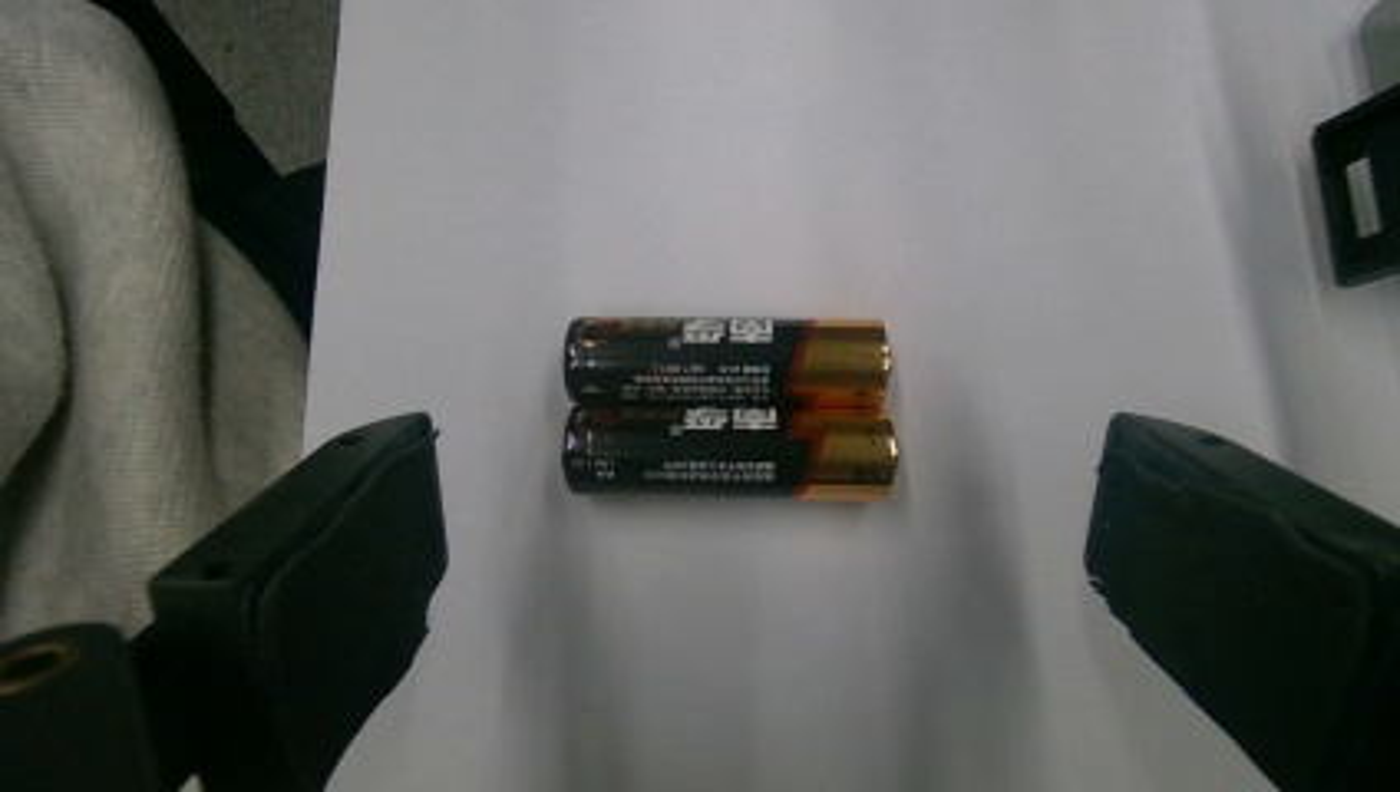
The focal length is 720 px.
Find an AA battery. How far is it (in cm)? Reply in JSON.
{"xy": [813, 364], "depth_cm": 10.8}
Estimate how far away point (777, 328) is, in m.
0.11
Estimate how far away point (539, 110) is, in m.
0.13
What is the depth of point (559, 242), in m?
0.13
